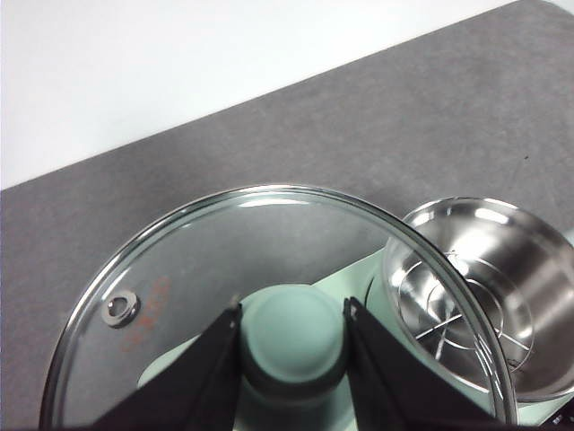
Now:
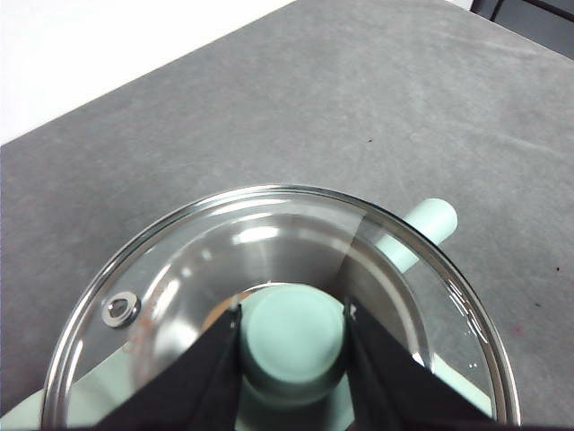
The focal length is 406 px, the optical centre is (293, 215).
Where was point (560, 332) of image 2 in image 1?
out of view
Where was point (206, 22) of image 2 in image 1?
[388, 32]
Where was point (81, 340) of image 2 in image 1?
moved
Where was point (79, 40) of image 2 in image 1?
[297, 36]
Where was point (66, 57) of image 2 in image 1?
[284, 48]
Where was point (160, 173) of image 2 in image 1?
[342, 154]
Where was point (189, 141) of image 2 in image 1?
[366, 131]
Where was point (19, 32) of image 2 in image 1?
[262, 24]
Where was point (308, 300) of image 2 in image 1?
moved
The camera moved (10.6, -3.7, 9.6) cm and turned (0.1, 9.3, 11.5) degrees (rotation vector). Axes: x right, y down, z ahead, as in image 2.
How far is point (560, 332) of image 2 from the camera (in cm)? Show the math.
Same point in image 1: out of view, so can't triangulate
Depth ≈ 37.4 cm
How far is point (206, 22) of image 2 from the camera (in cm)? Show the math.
Same point in image 1: (388, 32)
Lens distortion: small
Corrected for the turn = (388, 32) rotated by (-0.1, -9.3, -11.5) degrees = (284, 27)
Shift in x = 284 - 206 = 78 px
Pixels from centre = 284 - 293 = -9 px
Depth = (focal length × move right - pixels from centre × move ahead) / shift = (406 × 10.6 - (-9) × 9.6) / 78 = (4303.6 - (-86.4)) / 78 = 4390 / 78 = 56.3 cm
